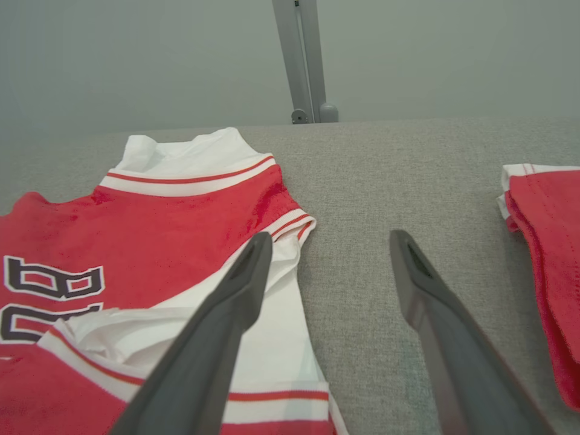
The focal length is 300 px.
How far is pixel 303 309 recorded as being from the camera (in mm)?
179

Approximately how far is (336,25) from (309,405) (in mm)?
585

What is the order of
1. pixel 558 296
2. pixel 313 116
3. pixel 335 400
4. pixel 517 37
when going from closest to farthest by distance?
1. pixel 558 296
2. pixel 335 400
3. pixel 517 37
4. pixel 313 116

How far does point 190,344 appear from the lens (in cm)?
6.7

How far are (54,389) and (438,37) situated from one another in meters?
0.65

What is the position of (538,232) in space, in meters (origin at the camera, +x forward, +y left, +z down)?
(0.135, -0.123, 0.008)

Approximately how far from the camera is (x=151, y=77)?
26.15 inches

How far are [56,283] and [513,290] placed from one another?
0.975ft

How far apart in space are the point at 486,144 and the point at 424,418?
0.25m

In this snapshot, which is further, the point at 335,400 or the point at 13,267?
the point at 13,267

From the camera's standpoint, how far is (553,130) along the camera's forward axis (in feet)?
0.90

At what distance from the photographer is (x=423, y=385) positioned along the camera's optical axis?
0.462ft

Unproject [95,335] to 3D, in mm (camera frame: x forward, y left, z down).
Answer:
(164, 102, 62)

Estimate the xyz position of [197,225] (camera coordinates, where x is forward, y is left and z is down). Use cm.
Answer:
(23.8, 7.1, 0.6)

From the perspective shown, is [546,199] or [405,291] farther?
[546,199]

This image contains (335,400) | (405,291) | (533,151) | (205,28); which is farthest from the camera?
(205,28)

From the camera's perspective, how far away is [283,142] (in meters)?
0.33

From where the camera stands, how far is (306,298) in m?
0.18

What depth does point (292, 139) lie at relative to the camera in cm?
32.7

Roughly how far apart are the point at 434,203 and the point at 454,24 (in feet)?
1.47

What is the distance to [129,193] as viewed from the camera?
27.1 cm

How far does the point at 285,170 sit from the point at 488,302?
0.19 metres
